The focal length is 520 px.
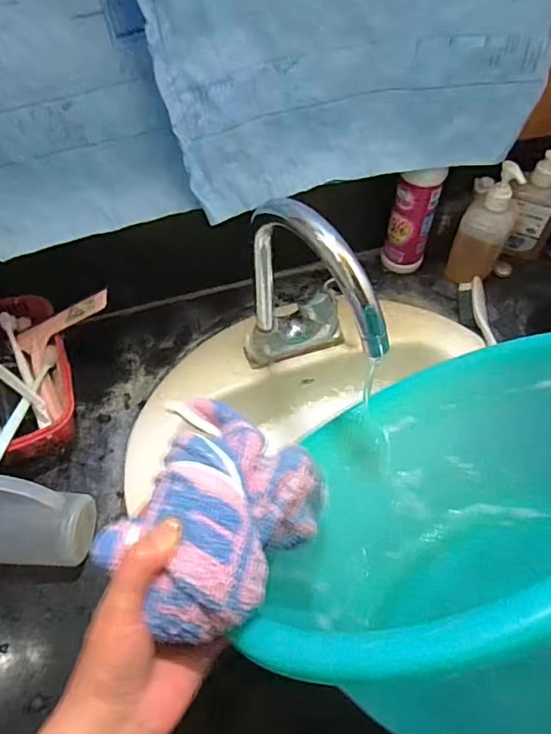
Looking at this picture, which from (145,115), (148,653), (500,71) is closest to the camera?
(148,653)

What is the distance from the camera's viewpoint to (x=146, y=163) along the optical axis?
54.1cm

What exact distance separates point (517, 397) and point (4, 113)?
1.808ft

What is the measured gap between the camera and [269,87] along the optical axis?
55.1 centimetres

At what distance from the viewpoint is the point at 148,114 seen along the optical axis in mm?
515

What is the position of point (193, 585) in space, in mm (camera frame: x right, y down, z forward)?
(-44, 118, 279)

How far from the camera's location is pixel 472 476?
1.837ft

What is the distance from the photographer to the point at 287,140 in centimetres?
58.7

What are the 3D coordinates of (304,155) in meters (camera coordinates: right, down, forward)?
(0.034, -0.242, 0.602)

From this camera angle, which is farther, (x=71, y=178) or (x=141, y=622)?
(x=71, y=178)

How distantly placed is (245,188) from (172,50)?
0.149 meters

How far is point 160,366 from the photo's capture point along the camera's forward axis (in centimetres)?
71.2

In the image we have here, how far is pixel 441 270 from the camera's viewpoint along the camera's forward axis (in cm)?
79.0

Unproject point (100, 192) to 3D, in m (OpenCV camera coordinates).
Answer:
(-0.179, -0.180, 0.547)

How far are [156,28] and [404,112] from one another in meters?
0.282

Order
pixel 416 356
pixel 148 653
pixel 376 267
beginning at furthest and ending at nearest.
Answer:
pixel 376 267 → pixel 416 356 → pixel 148 653

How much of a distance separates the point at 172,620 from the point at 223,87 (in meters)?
0.487

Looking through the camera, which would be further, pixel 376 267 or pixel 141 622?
pixel 376 267

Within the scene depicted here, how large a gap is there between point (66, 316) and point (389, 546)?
0.453 metres

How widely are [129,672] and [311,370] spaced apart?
47.3 cm

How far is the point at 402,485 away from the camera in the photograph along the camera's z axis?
56.4cm

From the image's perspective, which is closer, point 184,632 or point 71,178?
point 184,632

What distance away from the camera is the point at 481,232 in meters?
0.725
